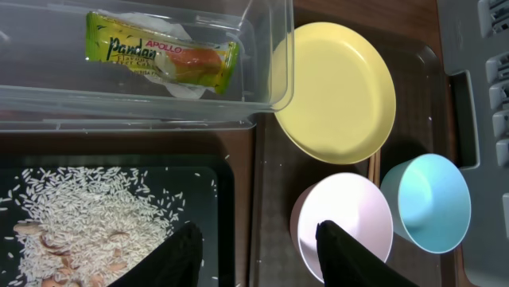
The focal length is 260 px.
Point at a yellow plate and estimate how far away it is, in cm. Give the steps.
Location: (336, 118)
Opposite edges: (324, 161), (354, 31)
Size in pixels = sqrt((354 - 324)^2 + (161 - 31)^2) = 133 px
True size: about 18.0 cm
Distance = focal length * true size / size in pixels = 260 * 18.0 / 133 = 35.2 cm
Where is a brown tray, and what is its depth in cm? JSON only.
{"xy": [287, 171], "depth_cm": 31.1}
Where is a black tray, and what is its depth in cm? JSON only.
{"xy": [209, 210], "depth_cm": 27.8}
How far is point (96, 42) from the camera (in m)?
0.22
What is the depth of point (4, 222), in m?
0.22
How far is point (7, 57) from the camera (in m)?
0.24
